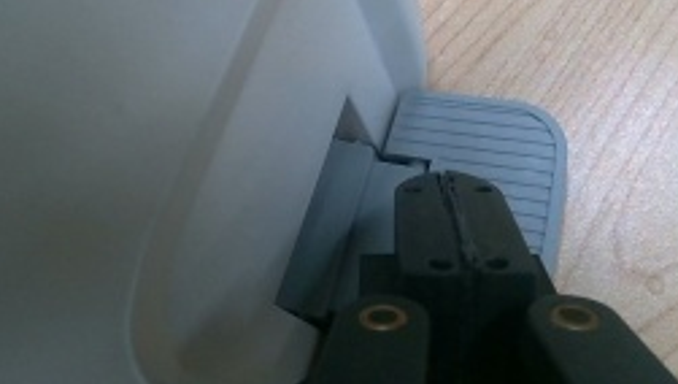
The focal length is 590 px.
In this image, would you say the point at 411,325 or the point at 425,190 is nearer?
the point at 411,325

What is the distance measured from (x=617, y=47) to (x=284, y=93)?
0.274ft

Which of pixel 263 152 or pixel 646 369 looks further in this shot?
pixel 263 152

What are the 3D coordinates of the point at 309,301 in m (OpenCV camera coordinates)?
(-0.005, 0.017, 0.093)

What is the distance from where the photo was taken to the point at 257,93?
0.267 feet

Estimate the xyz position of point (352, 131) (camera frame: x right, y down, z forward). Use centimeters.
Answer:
(0.3, -1.1, 10.4)

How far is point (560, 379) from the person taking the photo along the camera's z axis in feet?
0.194

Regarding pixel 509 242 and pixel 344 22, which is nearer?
pixel 509 242

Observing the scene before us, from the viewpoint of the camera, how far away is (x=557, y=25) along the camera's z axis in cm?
13.5

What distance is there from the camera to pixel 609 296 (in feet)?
0.356

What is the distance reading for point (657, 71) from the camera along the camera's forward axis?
0.124 m

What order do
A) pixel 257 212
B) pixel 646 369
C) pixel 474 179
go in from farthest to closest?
1. pixel 474 179
2. pixel 257 212
3. pixel 646 369

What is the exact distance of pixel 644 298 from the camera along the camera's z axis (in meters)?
0.107

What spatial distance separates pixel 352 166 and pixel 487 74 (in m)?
0.050

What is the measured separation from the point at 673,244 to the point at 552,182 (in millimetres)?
26

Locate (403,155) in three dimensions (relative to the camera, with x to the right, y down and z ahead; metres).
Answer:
(0.013, -0.007, 0.117)

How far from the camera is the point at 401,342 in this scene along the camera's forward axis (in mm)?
64

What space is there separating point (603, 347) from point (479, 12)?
0.101 meters

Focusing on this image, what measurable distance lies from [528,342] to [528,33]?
91 millimetres

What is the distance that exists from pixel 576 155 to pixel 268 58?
7.3 cm

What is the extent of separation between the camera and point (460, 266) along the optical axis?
0.076m

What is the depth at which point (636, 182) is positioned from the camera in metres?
0.116

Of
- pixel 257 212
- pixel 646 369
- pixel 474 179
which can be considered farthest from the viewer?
pixel 474 179
